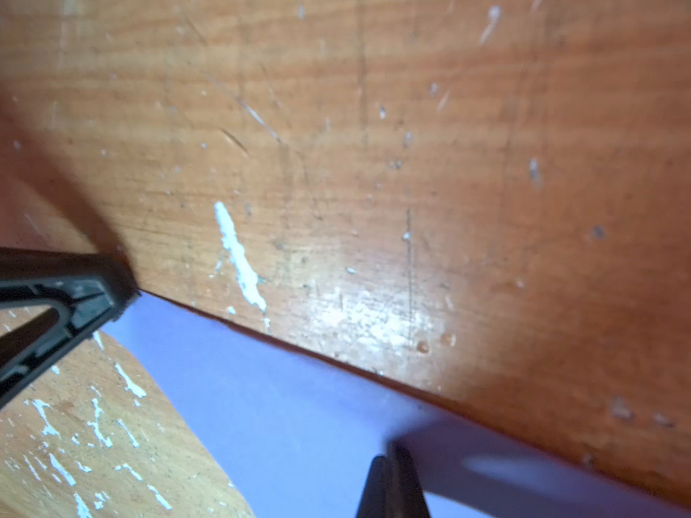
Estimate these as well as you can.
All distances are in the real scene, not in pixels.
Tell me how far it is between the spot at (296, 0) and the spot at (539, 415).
9 cm.
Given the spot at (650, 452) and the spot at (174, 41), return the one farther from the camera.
The spot at (174, 41).
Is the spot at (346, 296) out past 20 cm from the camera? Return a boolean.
False
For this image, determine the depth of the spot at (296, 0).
7 cm.
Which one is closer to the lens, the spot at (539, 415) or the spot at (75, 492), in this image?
The spot at (539, 415).
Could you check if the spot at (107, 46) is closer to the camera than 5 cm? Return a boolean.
False
